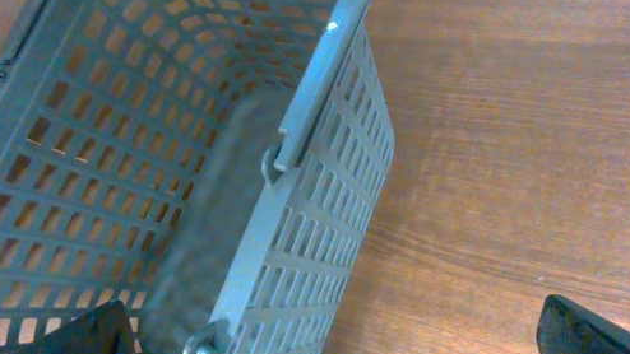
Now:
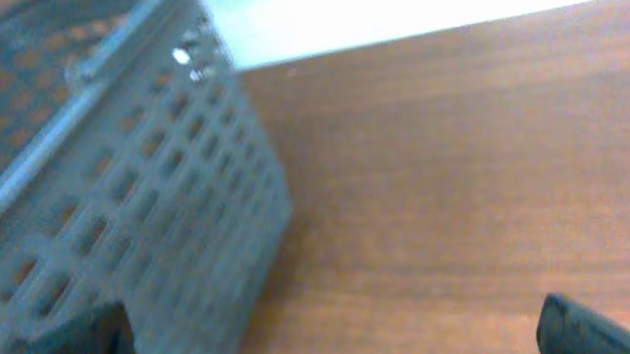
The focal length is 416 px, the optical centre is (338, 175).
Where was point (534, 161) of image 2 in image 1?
out of view
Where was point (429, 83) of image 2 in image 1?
[559, 21]
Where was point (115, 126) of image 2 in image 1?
[296, 201]
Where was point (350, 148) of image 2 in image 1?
[457, 94]
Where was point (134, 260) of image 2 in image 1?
[298, 289]
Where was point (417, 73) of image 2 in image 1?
[546, 2]
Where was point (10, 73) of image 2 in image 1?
[110, 19]
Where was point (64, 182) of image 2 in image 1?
[264, 274]
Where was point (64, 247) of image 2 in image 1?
[261, 316]
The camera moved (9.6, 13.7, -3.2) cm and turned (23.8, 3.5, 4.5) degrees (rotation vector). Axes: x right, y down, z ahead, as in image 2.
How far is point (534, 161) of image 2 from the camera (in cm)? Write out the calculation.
Match in image 1: out of view, so can't triangulate
Depth ≈ 41.9 cm
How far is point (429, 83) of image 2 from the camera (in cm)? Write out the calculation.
Match in image 1: (559, 21)
Lens distortion: small
With the camera's turn undone = (559, 21) rotated by (-23.8, -3.5, -4.5) degrees = (509, 188)
Disparity in y = 188 − 83 = 105 px
Pixels from centre = 188 − 175 = 13 px
Depth = (focal length × move down − pixels from centre × move ahead) ÷ disparity = (416 × 13.7 − 13 × (-3.2)) ÷ 105 = (5699.2 − (-41.6)) ÷ 105 = 5740.8 ÷ 105 = 54.7 cm
